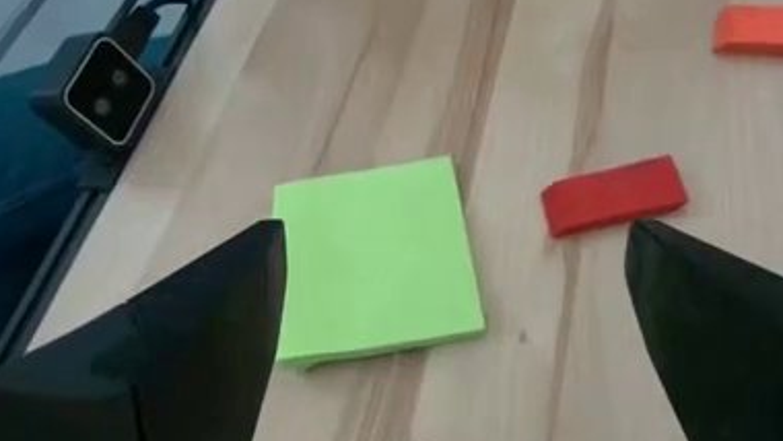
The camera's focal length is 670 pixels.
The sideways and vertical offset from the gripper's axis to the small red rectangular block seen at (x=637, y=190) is 8.0 cm to the right and 4.9 cm down.
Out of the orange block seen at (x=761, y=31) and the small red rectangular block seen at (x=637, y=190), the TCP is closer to the small red rectangular block.
